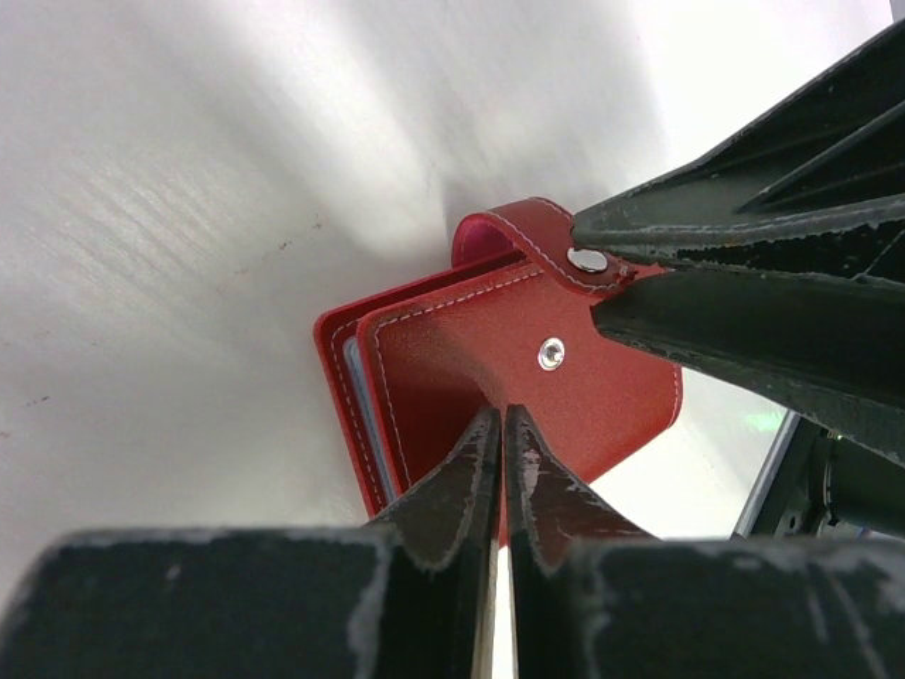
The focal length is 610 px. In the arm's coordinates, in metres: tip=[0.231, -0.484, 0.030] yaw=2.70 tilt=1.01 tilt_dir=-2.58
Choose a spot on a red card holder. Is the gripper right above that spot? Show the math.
Red card holder: pixel (460, 335)
Spot straight below the gripper: (449, 405)
Error right in the image ~ -0.012 m
Error up in the image ~ 0.021 m
Image right, in the arm's axes = (cos(yaw), sin(yaw)) = (cos(2.70), sin(2.70)) = (-0.904, 0.427)
Image up, in the arm's axes = (-sin(yaw), cos(yaw)) = (-0.427, -0.904)
Move = error right * image right + error up * image up = -0.012 * (-0.904, 0.427) + 0.021 * (-0.427, -0.904) = (0.002, -0.024) m
Target = tip + move = (0.231, -0.484) + (0.002, -0.024) = (0.233, -0.508) m
Length of the move = sqrt(0.002**2 + (-0.024)**2) = 0.024 m
Lined up (within 0.02 m)? 0.024 >= 0.02, so no
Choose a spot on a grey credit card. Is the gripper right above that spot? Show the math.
Grey credit card: pixel (351, 352)
Spot straight below the gripper: (449, 405)
Error right in the image ~ -0.034 m
Error up in the image ~ 0.018 m
Image right, in the arm's axes = (cos(yaw), sin(yaw)) = (cos(2.70), sin(2.70)) = (-0.904, 0.427)
Image up, in the arm's axes = (-sin(yaw), cos(yaw)) = (-0.427, -0.904)
Move = error right * image right + error up * image up = -0.034 * (-0.904, 0.427) + 0.018 * (-0.427, -0.904) = (0.023, -0.031) m
Target = tip + move = (0.231, -0.484) + (0.023, -0.031) = (0.254, -0.515) m
Length of the move = sqrt(0.023**2 + (-0.031)**2) = 0.039 m
Lined up (within 0.02 m)? 0.039 >= 0.02, so no
